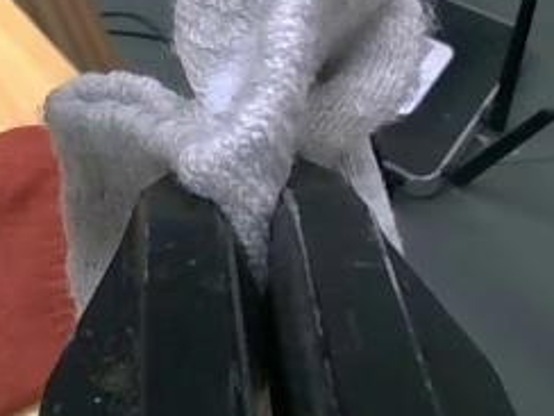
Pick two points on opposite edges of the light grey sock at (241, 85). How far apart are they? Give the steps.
Actual size ≈ 4.6 cm
Opposite edges: (46, 120), (426, 53)
Apparent size = √((426 - 46)² + (120 - 53)²) = 386 px
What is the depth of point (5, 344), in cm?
26.8
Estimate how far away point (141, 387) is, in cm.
6.3
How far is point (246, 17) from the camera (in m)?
0.101
